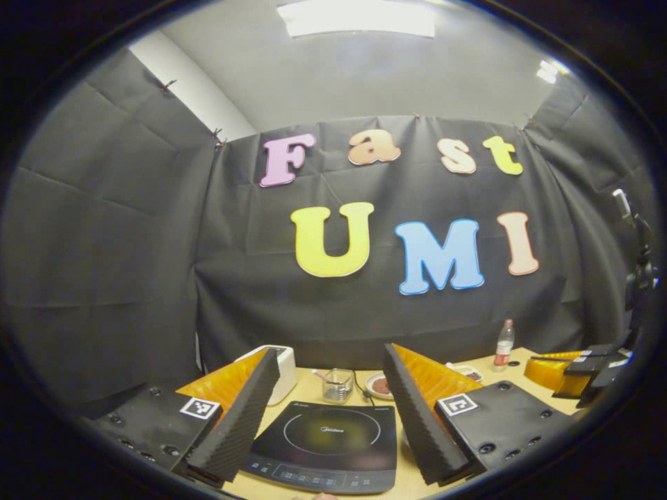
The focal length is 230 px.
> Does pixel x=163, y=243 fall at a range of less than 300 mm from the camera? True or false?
False
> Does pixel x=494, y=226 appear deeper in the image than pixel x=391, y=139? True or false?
False
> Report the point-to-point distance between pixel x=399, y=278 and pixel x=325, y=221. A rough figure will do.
Approx. 418 mm
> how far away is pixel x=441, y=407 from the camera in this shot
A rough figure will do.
Approx. 61 mm
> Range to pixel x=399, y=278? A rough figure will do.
Approx. 875 mm
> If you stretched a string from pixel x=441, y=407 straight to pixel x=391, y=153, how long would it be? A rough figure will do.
Approx. 1171 mm
